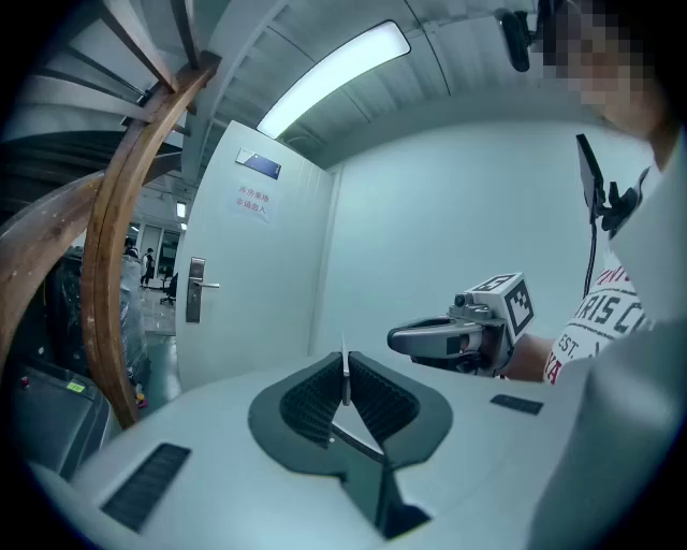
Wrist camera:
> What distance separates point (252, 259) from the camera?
It's about 90.9 centimetres away.
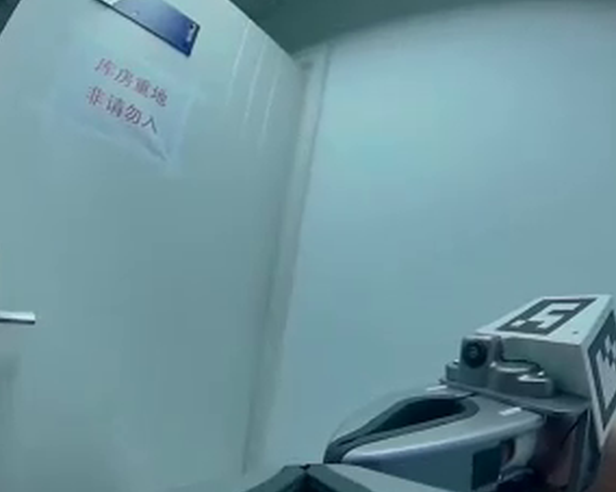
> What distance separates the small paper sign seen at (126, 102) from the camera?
It's about 58.4 centimetres away.
